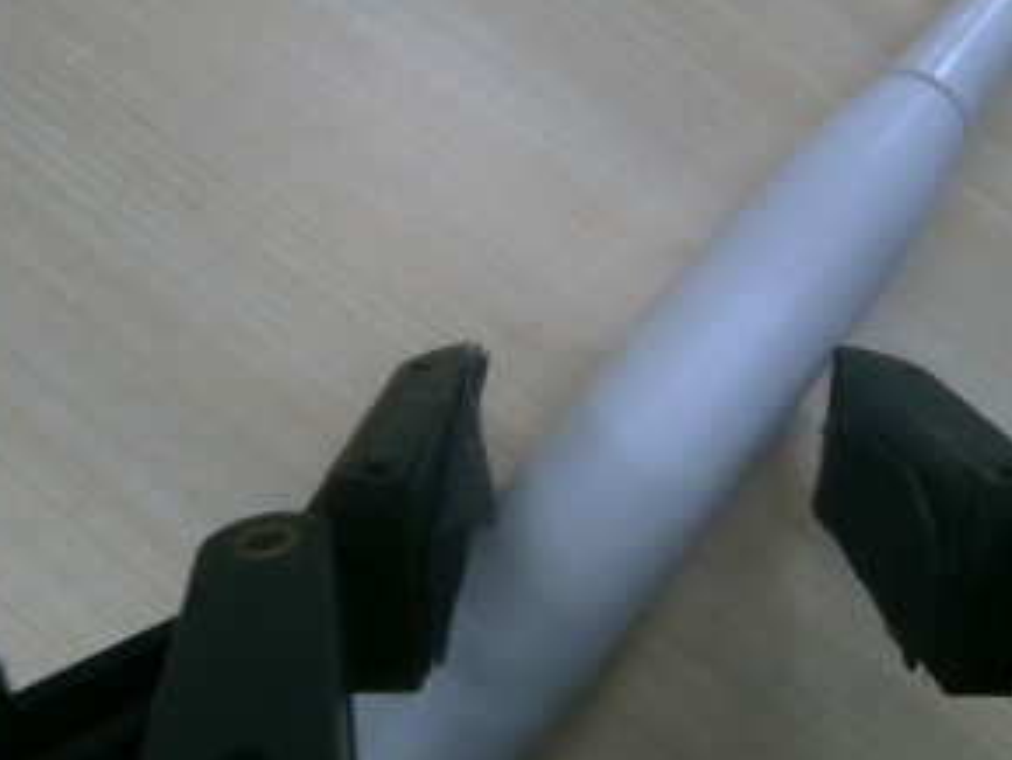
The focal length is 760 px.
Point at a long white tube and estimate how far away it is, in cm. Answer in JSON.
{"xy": [660, 439], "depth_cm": 10.7}
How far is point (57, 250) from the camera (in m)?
0.127
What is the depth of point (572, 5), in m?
0.134
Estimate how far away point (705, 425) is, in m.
0.108
